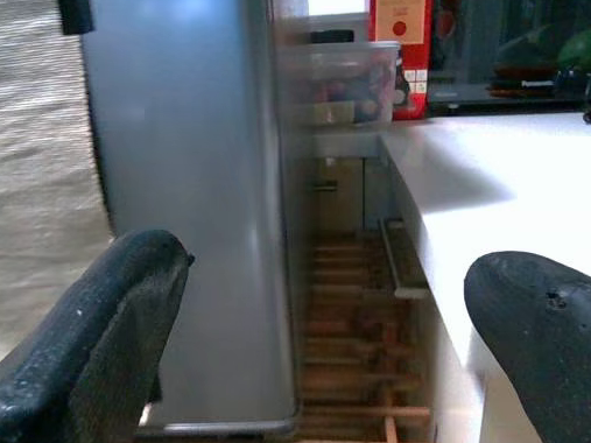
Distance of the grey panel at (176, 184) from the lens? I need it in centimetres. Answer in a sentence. Along the camera's viewing axis, the grey panel at (176, 184) is 26.2 cm out.
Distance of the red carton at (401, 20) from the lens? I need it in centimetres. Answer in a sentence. Along the camera's viewing axis, the red carton at (401, 20) is 78.2 cm out.
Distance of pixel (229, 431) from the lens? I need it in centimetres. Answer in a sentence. Along the camera's viewing axis, pixel (229, 431) is 32.4 cm out.
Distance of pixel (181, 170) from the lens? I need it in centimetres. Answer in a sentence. Along the camera's viewing axis, pixel (181, 170) is 26.0 cm out.
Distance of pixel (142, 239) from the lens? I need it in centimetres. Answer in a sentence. Along the camera's viewing axis, pixel (142, 239) is 8.8 cm out.
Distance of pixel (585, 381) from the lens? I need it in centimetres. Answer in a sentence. Along the camera's viewing axis, pixel (585, 381) is 6.8 cm out.
